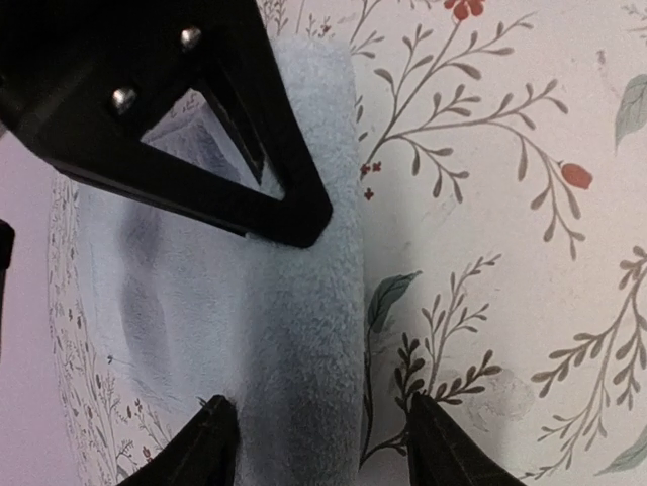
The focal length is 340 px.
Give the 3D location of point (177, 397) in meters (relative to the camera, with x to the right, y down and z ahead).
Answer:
(-0.085, 0.094, 0.178)

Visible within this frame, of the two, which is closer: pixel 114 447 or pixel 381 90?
pixel 381 90

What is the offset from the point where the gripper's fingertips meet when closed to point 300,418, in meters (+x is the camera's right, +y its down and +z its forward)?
(-0.006, -0.001, -0.006)

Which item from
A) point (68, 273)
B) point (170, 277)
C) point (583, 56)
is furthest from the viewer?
point (68, 273)

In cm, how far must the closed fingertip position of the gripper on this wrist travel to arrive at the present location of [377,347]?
3.4

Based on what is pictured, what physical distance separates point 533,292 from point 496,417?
43 millimetres

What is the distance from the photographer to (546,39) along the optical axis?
0.088 metres

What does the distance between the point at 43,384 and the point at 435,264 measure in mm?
573

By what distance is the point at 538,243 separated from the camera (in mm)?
90

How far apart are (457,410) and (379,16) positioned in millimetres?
156

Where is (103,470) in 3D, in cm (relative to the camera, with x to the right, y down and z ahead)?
(-25.8, 27.5, 28.9)

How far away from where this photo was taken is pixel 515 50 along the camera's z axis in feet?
0.310

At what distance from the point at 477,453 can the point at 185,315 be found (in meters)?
0.150

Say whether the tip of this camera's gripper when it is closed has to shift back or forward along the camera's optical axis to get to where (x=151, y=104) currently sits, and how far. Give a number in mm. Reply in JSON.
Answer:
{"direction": "back", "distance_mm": 29}

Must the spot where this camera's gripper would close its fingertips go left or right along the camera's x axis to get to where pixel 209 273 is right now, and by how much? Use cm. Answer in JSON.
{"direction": "left", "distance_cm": 5.3}

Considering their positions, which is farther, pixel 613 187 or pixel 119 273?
pixel 119 273

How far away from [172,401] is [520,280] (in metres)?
0.198

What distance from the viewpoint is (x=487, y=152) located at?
0.101 meters

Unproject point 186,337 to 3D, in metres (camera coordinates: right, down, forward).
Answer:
(-0.070, 0.052, 0.167)

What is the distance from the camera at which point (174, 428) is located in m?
0.191

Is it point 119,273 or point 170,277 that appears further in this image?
point 119,273

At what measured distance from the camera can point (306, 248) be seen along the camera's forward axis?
97 millimetres

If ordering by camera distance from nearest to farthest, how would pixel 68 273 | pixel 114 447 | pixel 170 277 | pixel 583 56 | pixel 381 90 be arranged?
pixel 583 56 → pixel 381 90 → pixel 170 277 → pixel 114 447 → pixel 68 273

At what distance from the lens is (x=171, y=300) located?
177 millimetres

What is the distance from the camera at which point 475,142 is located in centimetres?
10.3

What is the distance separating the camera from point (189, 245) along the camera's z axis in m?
0.168

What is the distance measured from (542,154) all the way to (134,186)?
112 millimetres
